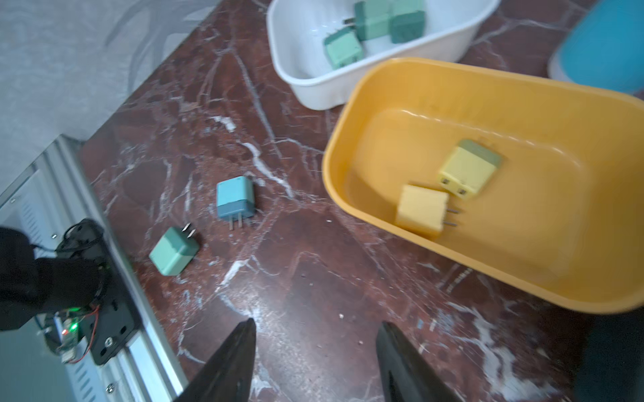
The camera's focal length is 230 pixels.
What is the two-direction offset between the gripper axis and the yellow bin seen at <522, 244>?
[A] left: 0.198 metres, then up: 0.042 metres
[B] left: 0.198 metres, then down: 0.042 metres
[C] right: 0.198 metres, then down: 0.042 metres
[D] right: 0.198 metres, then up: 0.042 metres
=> C
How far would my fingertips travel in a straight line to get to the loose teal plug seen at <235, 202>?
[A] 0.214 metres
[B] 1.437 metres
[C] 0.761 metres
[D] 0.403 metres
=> A
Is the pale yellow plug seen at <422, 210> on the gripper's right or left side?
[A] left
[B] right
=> B
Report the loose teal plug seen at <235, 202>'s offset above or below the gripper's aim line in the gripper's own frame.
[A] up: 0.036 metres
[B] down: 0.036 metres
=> B
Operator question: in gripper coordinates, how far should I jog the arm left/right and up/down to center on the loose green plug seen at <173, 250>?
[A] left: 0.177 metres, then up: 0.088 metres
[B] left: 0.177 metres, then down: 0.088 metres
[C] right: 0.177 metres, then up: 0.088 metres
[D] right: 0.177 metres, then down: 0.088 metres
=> B
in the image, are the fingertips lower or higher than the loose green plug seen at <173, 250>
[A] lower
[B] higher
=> A
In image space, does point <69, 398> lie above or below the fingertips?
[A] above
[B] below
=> B
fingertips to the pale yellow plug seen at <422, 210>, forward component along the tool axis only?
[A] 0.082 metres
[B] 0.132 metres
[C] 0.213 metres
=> B
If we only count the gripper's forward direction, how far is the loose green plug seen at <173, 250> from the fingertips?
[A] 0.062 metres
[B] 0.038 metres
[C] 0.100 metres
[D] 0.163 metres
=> D
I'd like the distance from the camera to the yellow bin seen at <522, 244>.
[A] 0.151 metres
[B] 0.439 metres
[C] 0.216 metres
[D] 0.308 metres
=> C
